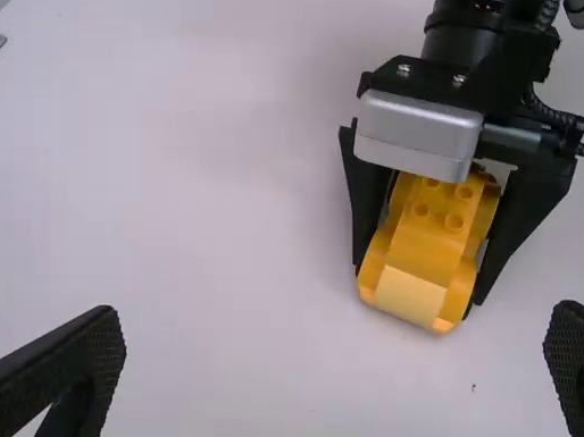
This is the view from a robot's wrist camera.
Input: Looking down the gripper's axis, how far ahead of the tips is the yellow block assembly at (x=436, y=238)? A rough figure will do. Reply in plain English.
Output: Along the gripper's pointing direction, the yellow block assembly at (x=436, y=238) lies ahead of the fingertips by 10 cm.
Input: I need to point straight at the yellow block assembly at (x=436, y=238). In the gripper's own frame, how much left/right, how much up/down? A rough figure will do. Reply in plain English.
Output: The in-plane displacement from the gripper axis to the yellow block assembly at (x=436, y=238) amounts to 5 cm to the right and 5 cm down.
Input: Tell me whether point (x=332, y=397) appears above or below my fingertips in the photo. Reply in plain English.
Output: Point (x=332, y=397) appears below the fingertips in the photo.
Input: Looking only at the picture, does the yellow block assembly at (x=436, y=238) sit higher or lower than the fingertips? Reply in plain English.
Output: In the picture, the yellow block assembly at (x=436, y=238) appears higher than the fingertips.
